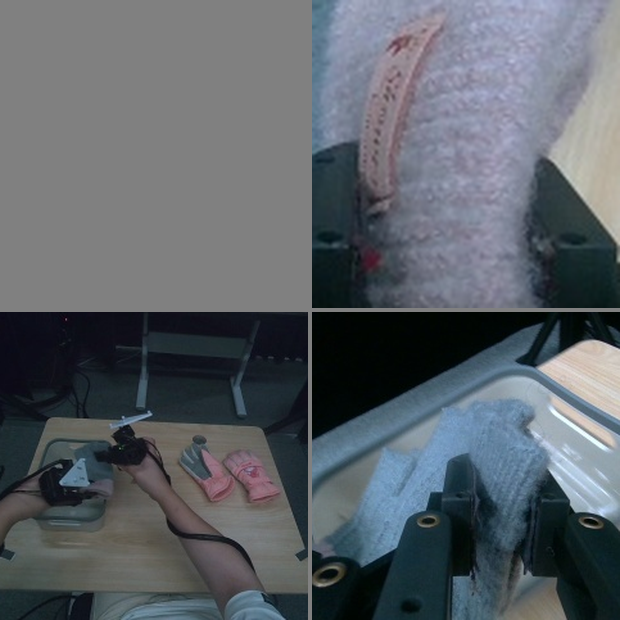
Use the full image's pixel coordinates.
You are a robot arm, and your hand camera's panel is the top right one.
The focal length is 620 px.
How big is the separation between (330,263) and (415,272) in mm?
20

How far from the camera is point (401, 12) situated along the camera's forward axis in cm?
13.7

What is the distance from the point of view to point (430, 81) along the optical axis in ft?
0.35

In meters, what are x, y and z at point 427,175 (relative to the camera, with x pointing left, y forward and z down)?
(0.006, 0.097, 0.003)

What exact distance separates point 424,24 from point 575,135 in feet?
0.52

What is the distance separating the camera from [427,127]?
10.1 cm

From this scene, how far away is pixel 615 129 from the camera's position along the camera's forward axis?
265mm

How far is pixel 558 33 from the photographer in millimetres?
109

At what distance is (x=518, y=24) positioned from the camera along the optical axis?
10.7cm

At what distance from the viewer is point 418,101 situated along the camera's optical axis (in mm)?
107

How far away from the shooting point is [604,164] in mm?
261

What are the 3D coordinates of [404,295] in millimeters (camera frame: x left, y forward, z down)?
(9, 90, 21)

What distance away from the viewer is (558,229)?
3.29 inches

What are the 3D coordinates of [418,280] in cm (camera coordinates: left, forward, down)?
(0.7, 9.0, 1.9)

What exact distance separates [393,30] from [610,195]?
0.15 m

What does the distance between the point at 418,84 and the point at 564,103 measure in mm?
31

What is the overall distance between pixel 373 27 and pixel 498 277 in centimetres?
7.8
